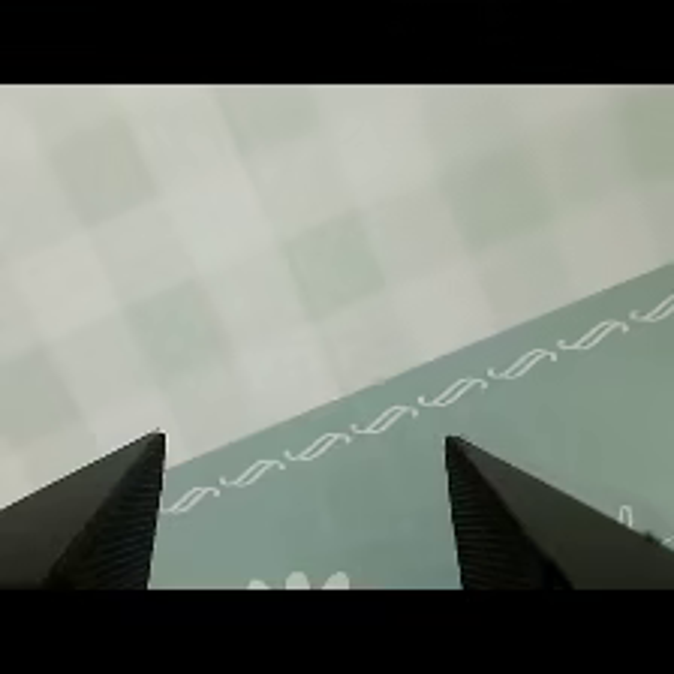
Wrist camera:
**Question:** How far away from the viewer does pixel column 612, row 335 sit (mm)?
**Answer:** About 337 millimetres from the camera.

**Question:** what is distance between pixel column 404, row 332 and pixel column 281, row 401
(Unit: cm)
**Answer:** That's roughly 6.7 centimetres.

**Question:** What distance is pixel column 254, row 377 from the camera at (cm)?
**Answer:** Around 34.0 centimetres.

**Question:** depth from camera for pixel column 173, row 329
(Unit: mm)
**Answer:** Around 333 millimetres.

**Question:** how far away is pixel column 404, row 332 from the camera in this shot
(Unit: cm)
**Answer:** The depth is 33.6 centimetres.

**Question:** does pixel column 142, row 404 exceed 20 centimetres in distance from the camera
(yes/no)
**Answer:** yes

